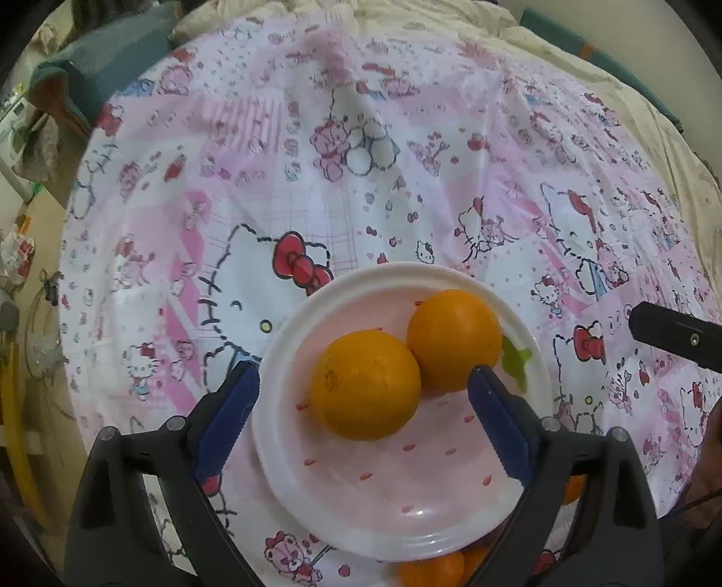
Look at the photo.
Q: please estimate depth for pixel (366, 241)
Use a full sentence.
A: Relative to the camera, pixel (366, 241) sits at a depth of 21.0 centimeters.
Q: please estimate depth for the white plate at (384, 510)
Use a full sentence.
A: Relative to the camera, the white plate at (384, 510) sits at a depth of 13.6 centimeters.
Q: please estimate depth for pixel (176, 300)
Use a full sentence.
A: Relative to the camera, pixel (176, 300) sits at a depth of 15.8 centimeters.
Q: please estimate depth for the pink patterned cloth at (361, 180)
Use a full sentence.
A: Relative to the camera, the pink patterned cloth at (361, 180) sits at a depth of 22.7 centimeters.
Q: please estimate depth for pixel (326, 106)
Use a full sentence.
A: Relative to the camera, pixel (326, 106) sits at a depth of 25.8 centimeters.
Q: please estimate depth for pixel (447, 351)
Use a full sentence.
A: Relative to the camera, pixel (447, 351) sits at a depth of 14.4 centimeters.
